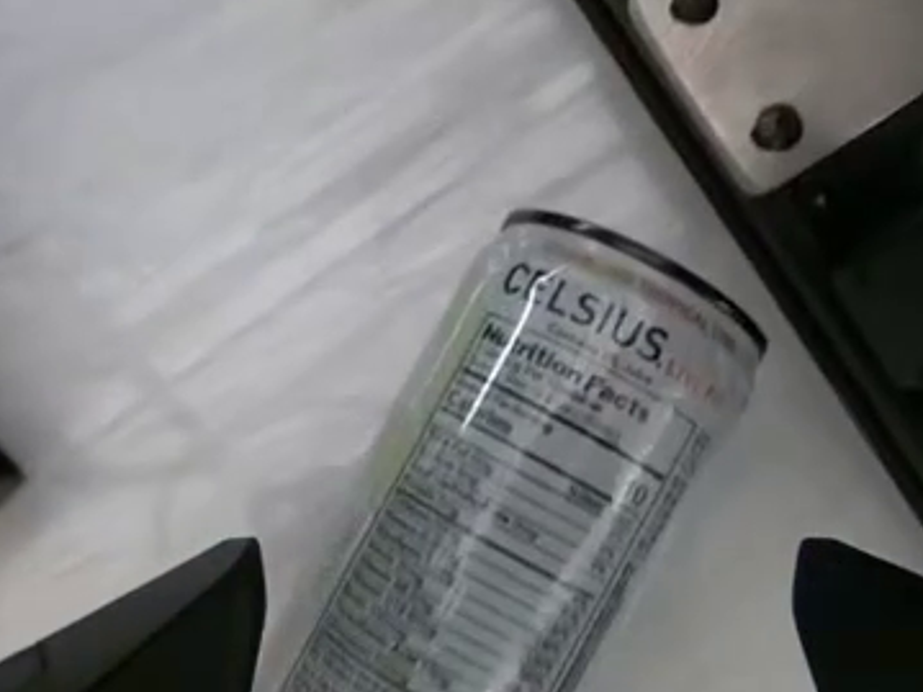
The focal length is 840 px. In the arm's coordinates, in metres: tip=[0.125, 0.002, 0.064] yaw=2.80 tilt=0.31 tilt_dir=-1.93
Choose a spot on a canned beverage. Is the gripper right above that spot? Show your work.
Canned beverage: pixel (579, 387)
Spot straight below the gripper: (527, 540)
Offset right in the image ≈ 0.008 m
Offset up in the image ≈ 0.025 m
Image right, in the arm's axes = (cos(yaw), sin(yaw)) = (cos(2.80), sin(2.80)) = (-0.942, 0.335)
Image up, in the arm's axes = (-sin(yaw), cos(yaw)) = (-0.335, -0.942)
Move = offset right * image right + offset up * image up = 0.008 * (-0.942, 0.335) + 0.025 * (-0.335, -0.942) = (-0.016, -0.021) m
Goal = tip + move = (0.125, 0.002) + (-0.016, -0.021) = (0.109, -0.019) m
Distance to move = sqrt((-0.016)^2 + (-0.021)^2) = 0.026 m
Lined up (within 0.02 m)? 0.026 >= 0.02, so no
